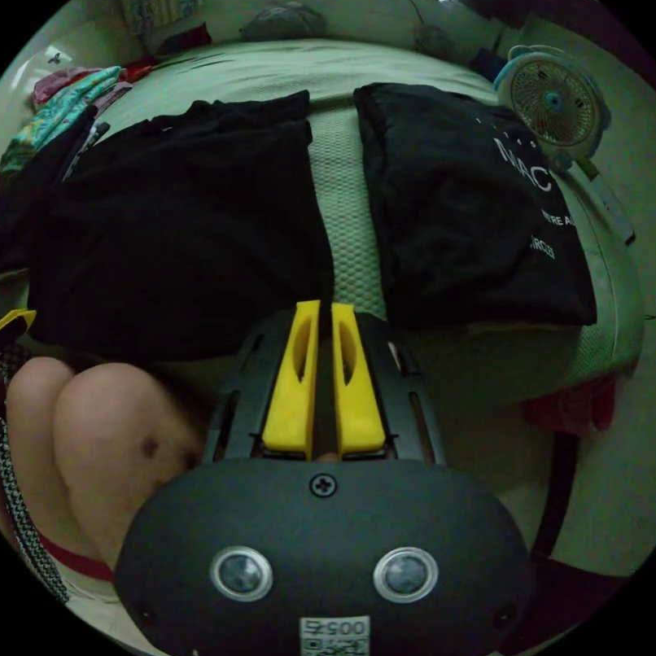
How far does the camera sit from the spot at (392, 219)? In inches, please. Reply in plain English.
Measured from the camera, the spot at (392, 219) is 6.5in away.
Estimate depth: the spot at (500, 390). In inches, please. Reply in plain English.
The camera is separated from the spot at (500, 390) by 8.6in.
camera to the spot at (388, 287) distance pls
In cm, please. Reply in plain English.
From the viewpoint of this photo, the spot at (388, 287) is 15.4cm away.
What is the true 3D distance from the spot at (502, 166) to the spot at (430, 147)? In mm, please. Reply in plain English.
The 3D distance between the spot at (502, 166) and the spot at (430, 147) comes to 88mm.
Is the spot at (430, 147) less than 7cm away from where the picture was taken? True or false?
false
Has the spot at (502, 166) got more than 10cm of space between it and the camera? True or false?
true
